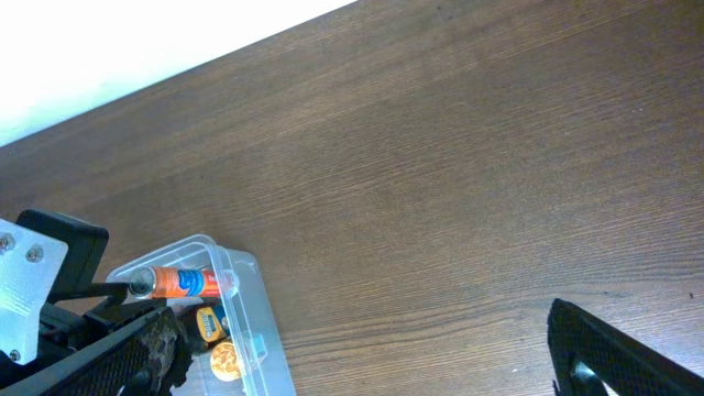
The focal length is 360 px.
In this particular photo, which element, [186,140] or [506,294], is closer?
[506,294]

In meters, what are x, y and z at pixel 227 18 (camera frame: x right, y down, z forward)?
(-0.152, -0.224, 0.443)

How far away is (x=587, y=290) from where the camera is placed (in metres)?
0.34

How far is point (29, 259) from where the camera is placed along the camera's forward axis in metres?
0.19

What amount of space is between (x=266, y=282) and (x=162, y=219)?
0.576 ft

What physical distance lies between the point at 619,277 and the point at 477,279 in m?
0.13

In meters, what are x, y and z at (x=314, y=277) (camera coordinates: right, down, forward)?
(-0.040, 0.093, 0.411)

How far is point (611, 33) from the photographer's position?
38.0cm

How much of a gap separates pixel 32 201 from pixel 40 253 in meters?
0.47

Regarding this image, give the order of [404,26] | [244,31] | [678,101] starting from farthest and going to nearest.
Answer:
1. [244,31]
2. [404,26]
3. [678,101]

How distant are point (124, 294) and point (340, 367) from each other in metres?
0.23

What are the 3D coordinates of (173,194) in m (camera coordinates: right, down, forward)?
(-0.236, -0.004, 0.478)

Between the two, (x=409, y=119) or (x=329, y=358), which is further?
(x=409, y=119)

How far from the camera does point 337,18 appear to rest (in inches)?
18.31

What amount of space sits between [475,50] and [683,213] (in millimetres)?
264

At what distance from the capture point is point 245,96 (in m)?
0.48

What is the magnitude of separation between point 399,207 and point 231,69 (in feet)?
0.99

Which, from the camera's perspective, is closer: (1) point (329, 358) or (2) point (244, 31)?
(1) point (329, 358)

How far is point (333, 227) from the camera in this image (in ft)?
1.36

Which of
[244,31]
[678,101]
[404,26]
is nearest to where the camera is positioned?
[678,101]

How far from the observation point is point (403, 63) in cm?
43.2

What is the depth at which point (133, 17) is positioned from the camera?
41.3 centimetres

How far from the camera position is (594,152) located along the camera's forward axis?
0.36m
